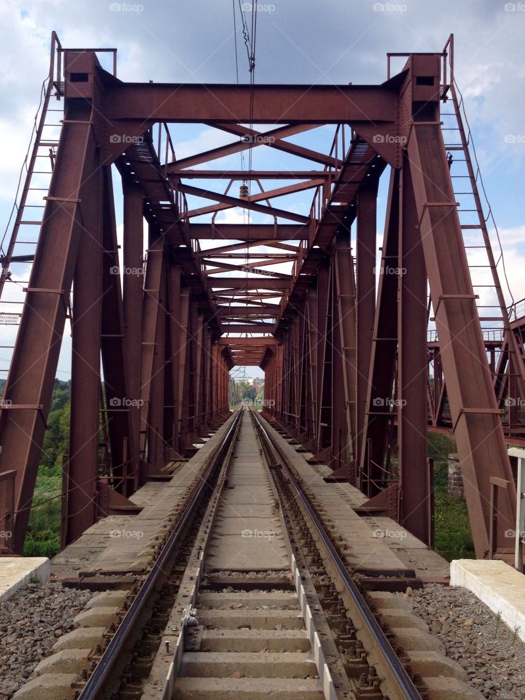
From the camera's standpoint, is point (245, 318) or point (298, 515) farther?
point (245, 318)

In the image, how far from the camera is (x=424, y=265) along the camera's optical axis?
9.12 metres

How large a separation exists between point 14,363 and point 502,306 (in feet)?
18.5

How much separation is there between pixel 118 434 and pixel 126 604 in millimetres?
6409

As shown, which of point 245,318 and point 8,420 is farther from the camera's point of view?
point 245,318

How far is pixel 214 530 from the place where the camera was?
296 inches

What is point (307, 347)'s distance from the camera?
2199 cm

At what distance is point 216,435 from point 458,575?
79.7 feet

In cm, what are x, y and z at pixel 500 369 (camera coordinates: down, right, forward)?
(66, 803, 2070)

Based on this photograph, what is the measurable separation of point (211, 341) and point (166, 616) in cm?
3534

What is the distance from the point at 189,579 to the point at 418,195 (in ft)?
18.1

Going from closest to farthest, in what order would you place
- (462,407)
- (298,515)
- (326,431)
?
(462,407)
(298,515)
(326,431)

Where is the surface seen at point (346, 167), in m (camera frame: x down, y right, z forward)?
(-3.37, 1.55, 11.32)

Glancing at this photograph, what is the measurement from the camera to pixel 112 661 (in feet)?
10.9

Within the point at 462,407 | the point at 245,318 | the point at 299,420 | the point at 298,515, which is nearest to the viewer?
the point at 462,407

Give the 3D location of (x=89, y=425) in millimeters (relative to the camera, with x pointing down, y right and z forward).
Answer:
(1080, -2476, 8590)

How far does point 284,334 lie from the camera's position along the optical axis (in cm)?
3618

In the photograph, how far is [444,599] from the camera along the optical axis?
480 centimetres

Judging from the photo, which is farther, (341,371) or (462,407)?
(341,371)

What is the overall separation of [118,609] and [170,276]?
14547 mm

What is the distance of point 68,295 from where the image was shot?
7.77 m

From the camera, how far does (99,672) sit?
3.18 metres

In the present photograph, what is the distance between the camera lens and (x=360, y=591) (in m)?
4.79
